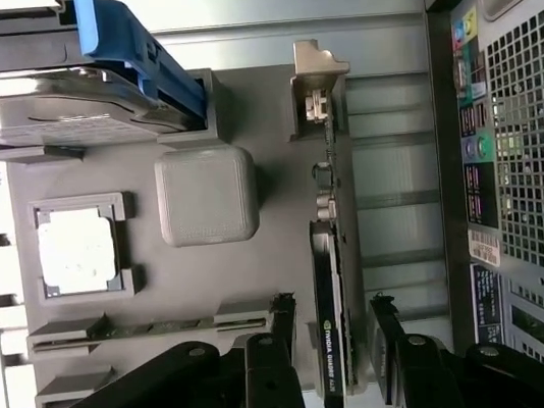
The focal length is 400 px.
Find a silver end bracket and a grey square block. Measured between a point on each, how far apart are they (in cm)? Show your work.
Silver end bracket: pixel (318, 96), depth ≈ 17.9 cm
Grey square block: pixel (205, 195), depth ≈ 11.8 cm
Offset in the image plane ≈ 5.5 cm
Depth offset = 17.9 - 11.8 = 6.1 cm
Distance = √(offset in the image plane² + depth offset²) = √(5.5² + 6.1²) = 8.2 cm
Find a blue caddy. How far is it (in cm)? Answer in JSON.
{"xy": [140, 50], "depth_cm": 11.5}
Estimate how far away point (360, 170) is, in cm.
26.5
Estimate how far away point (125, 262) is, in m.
0.26
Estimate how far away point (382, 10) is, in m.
0.26
